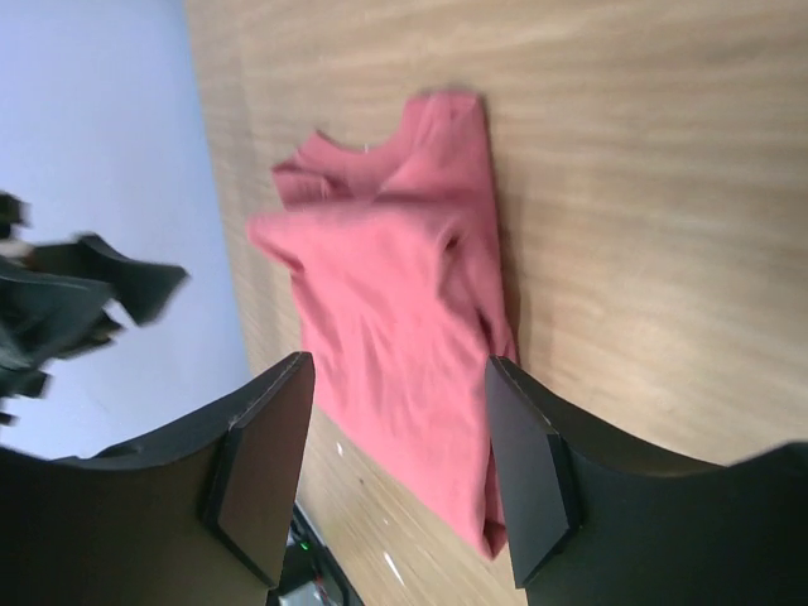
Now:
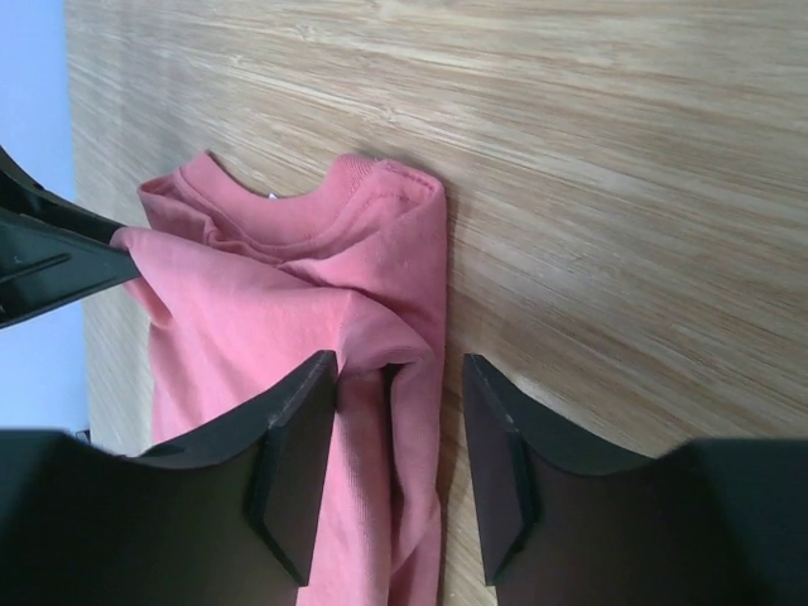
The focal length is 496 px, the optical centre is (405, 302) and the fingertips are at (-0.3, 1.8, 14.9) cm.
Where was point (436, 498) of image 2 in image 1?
[506, 321]
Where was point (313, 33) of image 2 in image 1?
[368, 14]
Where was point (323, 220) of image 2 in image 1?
[403, 151]
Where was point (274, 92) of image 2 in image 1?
[351, 69]
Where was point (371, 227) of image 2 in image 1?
[432, 142]
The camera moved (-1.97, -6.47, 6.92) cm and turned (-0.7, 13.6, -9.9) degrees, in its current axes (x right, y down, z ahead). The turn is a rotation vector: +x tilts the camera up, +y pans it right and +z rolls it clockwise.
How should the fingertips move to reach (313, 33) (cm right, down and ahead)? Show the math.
In image 1: (368, 14)
Lens distortion: small
With the camera's turn undone = (368, 14) rotated by (0.7, -13.6, 9.9) degrees = (299, -17)
Parallax in y = -17 - 33 = -50 px
Pixels from centre = -17 - 302 = -319 px
Depth = (focal length · move down - pixels from centre · move ahead) / parallax = (496 · (-6.47) - (-319) · 6.92) / (-50) = (-3209.12 - (-2207.48)) / (-50) = -1001.64 / (-50) = 20.0 cm
Right of the camera ≈ -3.8 cm
Down from the camera ≈ -11.0 cm
From the fingertips = (right, down, depth) - fingertips = (-3.8, -11.0, 20.0) - (-0.3, 1.8, 14.9) = (-3.5, -12.8, 5.1) cm
Between the fingers? no
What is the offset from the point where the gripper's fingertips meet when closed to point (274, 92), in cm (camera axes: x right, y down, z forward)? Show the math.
In image 1: (351, 69)
Lens distortion: small
With the camera's turn undone = (351, 69) rotated by (0.7, -13.6, 9.9) degrees = (271, 34)
Parallax in y = 34 - 92 = -58 px
Pixels from centre = 34 - 302 = -268 px
Depth = (focal length · move down - pixels from centre · move ahead) / parallax = (496 · (-6.47) - (-268) · 6.92) / (-58) = (-3209.12 - (-1854.56)) / (-58) = -1354.56 / (-58) = 23.4 cm
Right of the camera = (x - centre x) · depth / focal length = (274 - 405) · 23.4 / 496 = -6.2 cm
Down from the camera = (y - centre y) · depth / focal length = (92 - 302) · 23.4 / 496 = -9.9 cm
From the fingertips = (right, down, depth) - fingertips = (-6.2, -9.9, 23.4) - (-0.3, 1.8, 14.9) = (-5.9, -11.7, 8.5) cm
Between the fingers? no
